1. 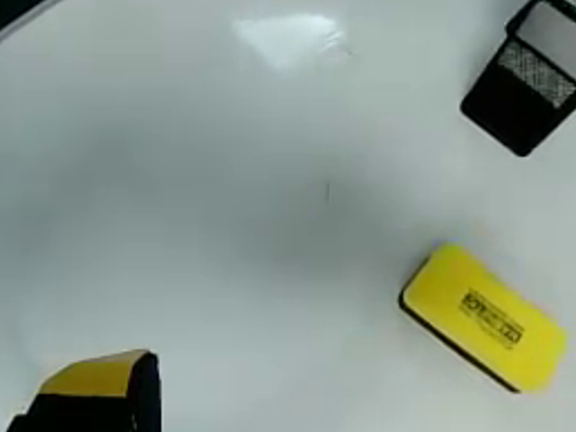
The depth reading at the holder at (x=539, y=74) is 10.9 in.
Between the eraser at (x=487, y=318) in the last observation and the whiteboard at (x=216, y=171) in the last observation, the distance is 8.0 in.
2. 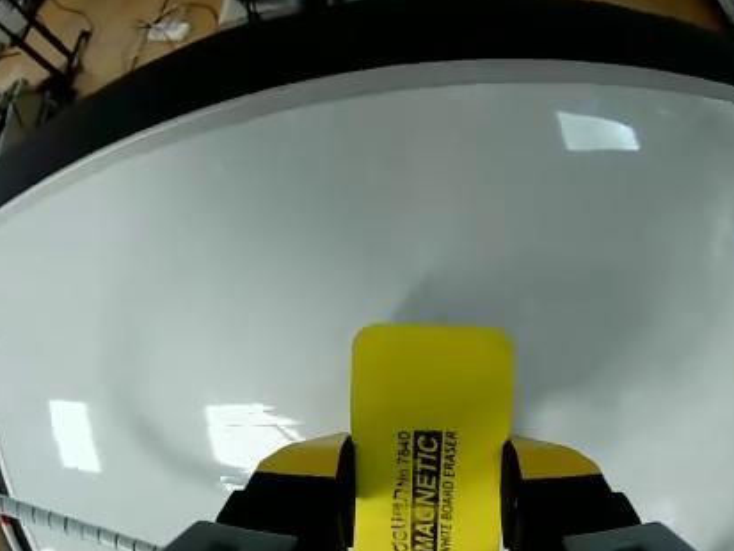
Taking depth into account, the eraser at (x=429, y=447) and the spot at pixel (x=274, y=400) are 3.3 in apart.
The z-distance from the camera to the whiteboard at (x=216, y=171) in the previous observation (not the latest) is 12.8 in.
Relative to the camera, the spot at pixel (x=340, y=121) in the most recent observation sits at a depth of 6.6 in.
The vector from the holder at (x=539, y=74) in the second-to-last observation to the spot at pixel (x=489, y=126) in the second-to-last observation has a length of 3.0 in.
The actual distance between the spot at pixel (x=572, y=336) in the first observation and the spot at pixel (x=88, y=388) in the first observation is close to 12.6 in.
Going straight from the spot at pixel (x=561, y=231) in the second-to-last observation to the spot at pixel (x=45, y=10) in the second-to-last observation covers 19.3 in.
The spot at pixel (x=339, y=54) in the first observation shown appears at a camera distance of 14.6 in.
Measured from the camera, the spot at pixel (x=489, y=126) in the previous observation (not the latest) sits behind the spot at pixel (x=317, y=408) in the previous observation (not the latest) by 3.0 in.
